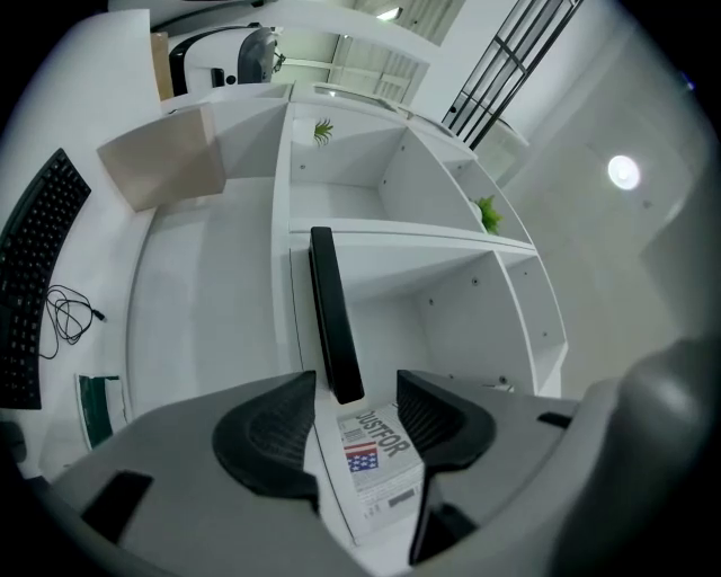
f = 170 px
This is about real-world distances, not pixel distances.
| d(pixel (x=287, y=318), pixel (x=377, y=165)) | 22.3 inches. |
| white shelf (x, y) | (x=439, y=310) |
